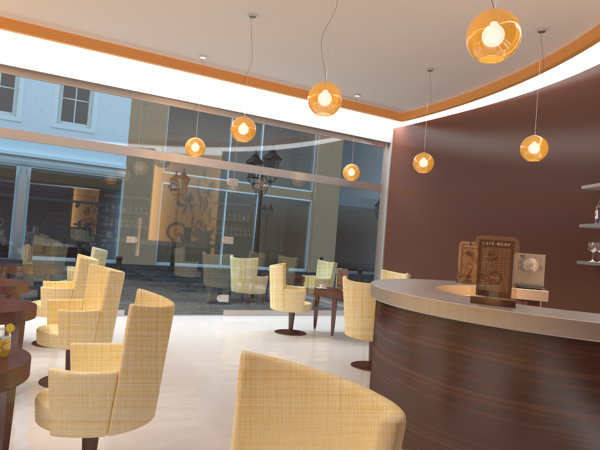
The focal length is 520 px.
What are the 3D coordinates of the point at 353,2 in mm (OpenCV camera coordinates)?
(573, -2404, 5617)

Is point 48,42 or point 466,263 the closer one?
point 466,263

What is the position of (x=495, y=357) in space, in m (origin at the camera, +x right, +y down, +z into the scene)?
(1.10, 0.75, 2.93)

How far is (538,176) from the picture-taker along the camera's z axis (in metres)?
7.23

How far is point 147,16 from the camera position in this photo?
6414mm

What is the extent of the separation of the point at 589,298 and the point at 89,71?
742 cm

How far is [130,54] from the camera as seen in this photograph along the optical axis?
7.58 metres

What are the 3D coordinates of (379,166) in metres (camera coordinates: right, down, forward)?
(1.62, -1.18, 10.50)

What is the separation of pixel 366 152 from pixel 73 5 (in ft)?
19.3

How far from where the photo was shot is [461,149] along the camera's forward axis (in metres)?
8.84

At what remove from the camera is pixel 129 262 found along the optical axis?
813 cm

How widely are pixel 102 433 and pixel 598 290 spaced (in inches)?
219

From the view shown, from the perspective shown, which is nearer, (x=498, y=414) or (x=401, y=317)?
(x=498, y=414)

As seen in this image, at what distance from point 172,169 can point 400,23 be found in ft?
14.0

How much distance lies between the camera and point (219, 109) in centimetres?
881

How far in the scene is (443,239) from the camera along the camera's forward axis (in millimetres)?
9057

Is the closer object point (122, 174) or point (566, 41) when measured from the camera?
point (566, 41)

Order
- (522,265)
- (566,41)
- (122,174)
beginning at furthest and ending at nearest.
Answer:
(122,174) → (566,41) → (522,265)

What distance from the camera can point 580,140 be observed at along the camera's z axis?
21.3ft

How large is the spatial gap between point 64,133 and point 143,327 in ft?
19.6

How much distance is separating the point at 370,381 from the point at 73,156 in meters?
5.79

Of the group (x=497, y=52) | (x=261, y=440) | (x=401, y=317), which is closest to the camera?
(x=261, y=440)

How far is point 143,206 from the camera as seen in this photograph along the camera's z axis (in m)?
8.22
